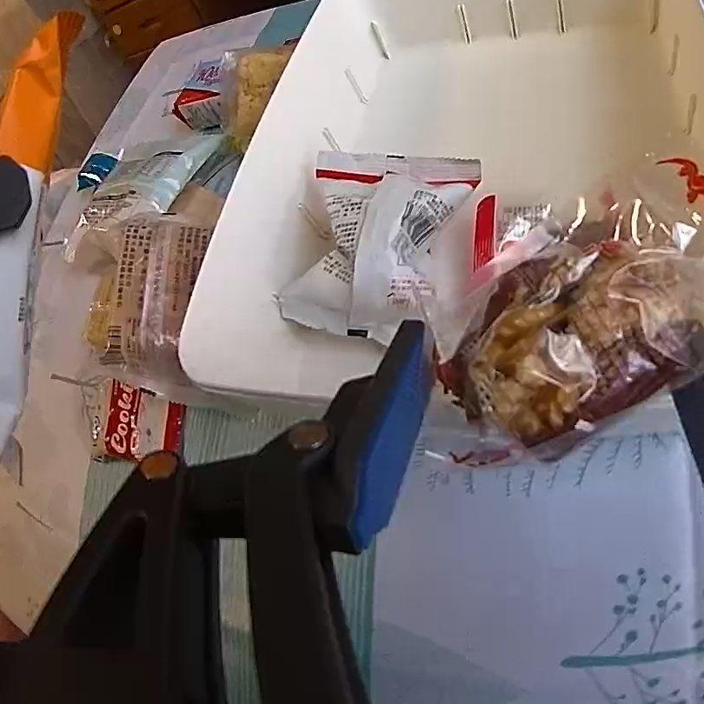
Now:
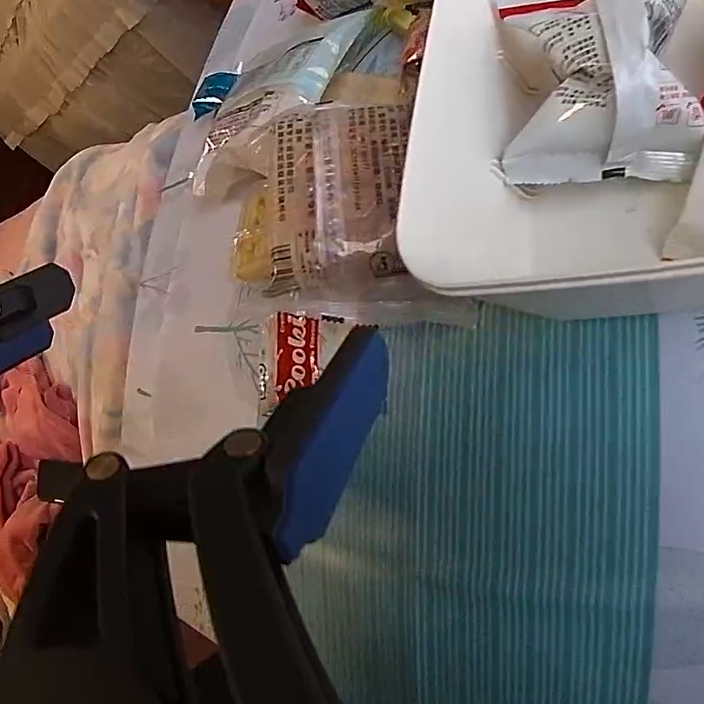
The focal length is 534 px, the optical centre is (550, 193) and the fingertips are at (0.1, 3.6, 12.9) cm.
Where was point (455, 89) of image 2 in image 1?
[253, 228]
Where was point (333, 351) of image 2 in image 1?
[149, 418]
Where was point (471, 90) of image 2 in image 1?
[268, 232]
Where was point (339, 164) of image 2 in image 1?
[166, 271]
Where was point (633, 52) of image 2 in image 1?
[377, 246]
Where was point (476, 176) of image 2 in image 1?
[258, 303]
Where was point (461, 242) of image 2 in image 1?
[239, 354]
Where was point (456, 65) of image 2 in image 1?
[258, 209]
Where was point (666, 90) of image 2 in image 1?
[398, 282]
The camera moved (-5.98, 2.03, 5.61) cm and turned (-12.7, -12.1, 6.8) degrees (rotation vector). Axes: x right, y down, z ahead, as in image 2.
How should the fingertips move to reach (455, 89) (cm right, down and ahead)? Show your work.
Match in image 1: (253, 228)
Lens distortion: too large to triangulate
Depth by eye ≈ 20.6 cm
Right of the camera = (x - centre x) * depth / focal length = (455 - 550) * 20.6 / 534 = -3.7 cm
Down from the camera = (y - centre y) * depth / focal length = (89 - 193) * 20.6 / 534 = -4.0 cm
Offset = (right, down, depth) - fingertips = (-3.7, -4.0, 20.6) - (0.1, 3.6, 12.9) = (-3.8, -7.6, 7.7) cm
Between the fingers? no
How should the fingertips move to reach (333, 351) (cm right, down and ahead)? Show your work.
Match in image 1: (149, 418)
Lens distortion: too large to triangulate
Depth by eye ≈ 24.4 cm
Right of the camera ≈ -10.9 cm
Down from the camera ≈ 7.9 cm
Offset = (right, down, depth) - fingertips = (-10.9, 7.9, 24.4) - (0.1, 3.6, 12.9) = (-11.0, 4.3, 11.5) cm
Between the fingers? no
